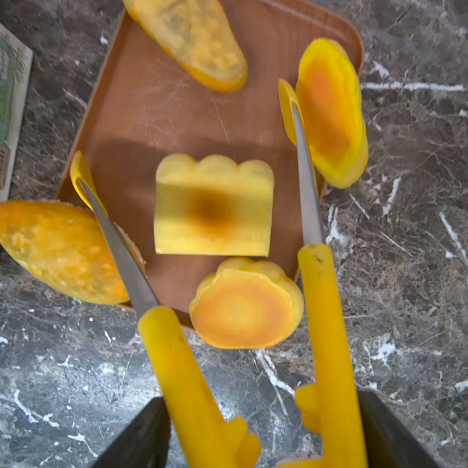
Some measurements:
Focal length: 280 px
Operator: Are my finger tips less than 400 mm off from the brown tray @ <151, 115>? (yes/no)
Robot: yes
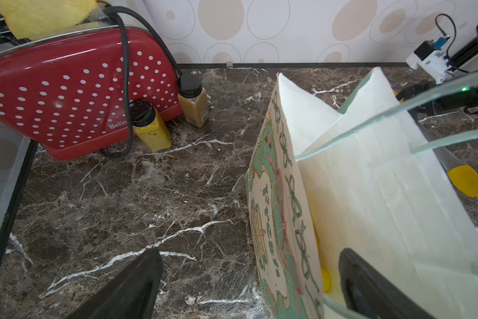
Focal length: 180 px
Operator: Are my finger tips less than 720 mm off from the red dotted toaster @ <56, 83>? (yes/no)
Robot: yes
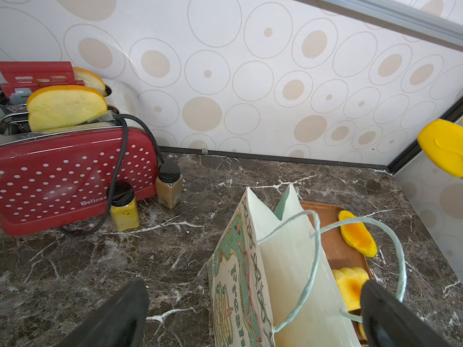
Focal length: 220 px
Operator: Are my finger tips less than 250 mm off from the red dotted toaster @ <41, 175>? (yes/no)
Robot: no
